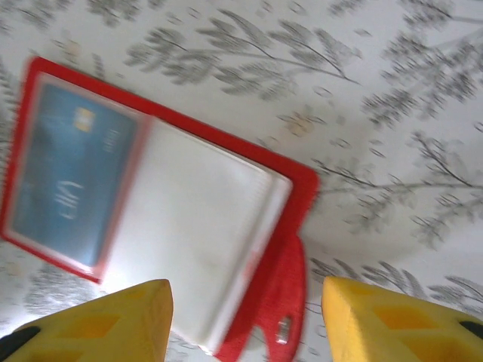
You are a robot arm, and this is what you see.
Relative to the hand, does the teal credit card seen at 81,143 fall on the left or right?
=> left
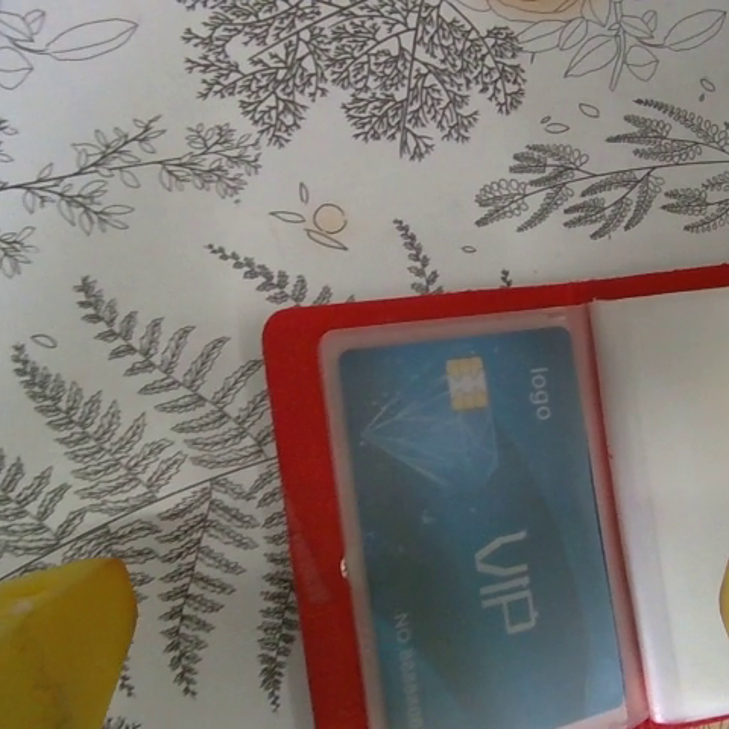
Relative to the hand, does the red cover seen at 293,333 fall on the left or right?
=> left
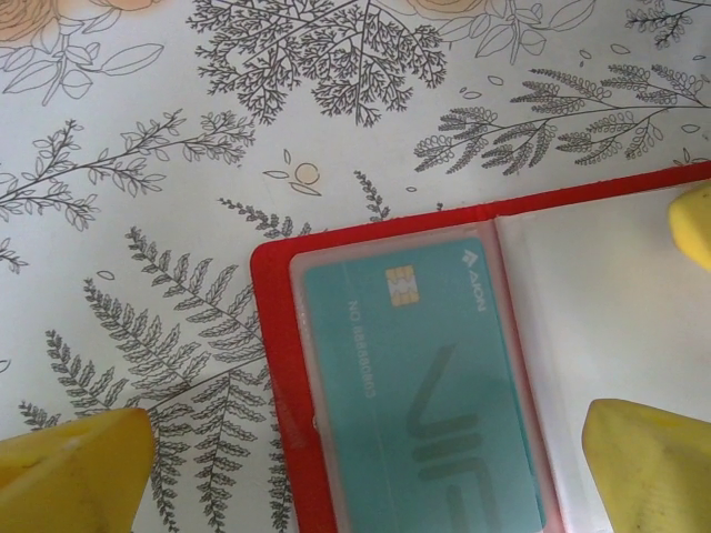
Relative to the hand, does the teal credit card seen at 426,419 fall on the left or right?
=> right
